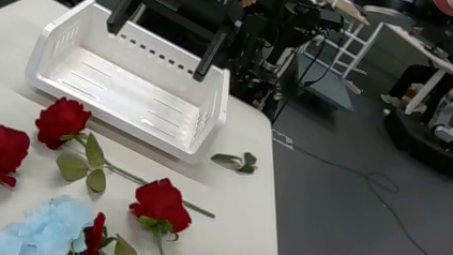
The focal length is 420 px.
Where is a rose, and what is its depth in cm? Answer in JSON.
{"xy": [155, 203], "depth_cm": 60.8}
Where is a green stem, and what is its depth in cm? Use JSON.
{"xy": [157, 231], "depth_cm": 61.9}
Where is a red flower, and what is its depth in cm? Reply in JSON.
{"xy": [2, 150], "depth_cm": 54.9}
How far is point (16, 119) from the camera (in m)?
0.70
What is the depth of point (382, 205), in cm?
280.6
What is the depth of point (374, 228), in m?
2.51
